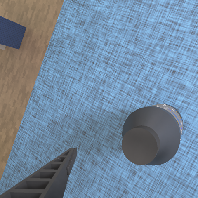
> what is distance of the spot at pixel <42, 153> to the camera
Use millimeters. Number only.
370
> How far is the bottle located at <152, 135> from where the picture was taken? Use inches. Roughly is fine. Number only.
5
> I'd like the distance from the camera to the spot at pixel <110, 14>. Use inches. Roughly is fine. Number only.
12
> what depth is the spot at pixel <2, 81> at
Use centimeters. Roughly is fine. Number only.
174
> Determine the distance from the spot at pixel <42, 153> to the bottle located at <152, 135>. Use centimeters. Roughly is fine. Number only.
29
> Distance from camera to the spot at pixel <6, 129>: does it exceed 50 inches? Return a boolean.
true
